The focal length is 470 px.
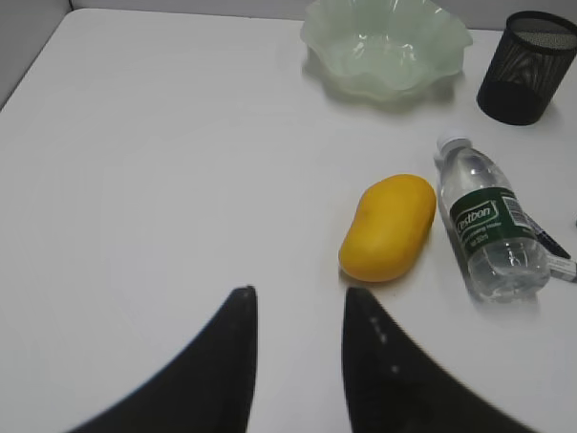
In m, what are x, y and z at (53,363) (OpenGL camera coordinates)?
(-0.170, -0.106, -0.349)

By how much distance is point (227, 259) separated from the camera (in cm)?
41.3

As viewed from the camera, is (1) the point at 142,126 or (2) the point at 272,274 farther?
(1) the point at 142,126

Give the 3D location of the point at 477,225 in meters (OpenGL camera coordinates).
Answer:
(0.157, -0.007, -0.393)

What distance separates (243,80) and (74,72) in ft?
0.662

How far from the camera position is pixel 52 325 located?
1.204 ft

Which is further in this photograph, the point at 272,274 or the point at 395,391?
the point at 272,274

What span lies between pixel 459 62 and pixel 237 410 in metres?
0.543

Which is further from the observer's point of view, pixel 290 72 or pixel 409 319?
pixel 290 72

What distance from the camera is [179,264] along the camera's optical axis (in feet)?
1.334

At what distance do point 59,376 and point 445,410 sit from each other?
0.342m

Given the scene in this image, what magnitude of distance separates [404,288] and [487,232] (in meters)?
0.081

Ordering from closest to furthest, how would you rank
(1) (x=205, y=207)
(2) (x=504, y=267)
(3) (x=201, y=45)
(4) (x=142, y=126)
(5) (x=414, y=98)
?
(2) (x=504, y=267)
(1) (x=205, y=207)
(4) (x=142, y=126)
(5) (x=414, y=98)
(3) (x=201, y=45)

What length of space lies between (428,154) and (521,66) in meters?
0.134

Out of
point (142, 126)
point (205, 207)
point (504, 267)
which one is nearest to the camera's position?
point (504, 267)

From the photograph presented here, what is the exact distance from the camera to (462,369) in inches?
14.34

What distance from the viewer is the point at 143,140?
19.59 inches

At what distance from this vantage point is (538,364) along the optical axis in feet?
1.215

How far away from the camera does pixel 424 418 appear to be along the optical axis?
67 millimetres

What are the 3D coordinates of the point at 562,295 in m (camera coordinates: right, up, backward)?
(0.235, -0.068, -0.410)

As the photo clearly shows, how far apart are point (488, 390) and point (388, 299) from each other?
0.096m

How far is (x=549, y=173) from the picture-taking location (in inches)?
19.77

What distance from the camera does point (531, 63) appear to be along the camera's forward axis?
0.490 metres
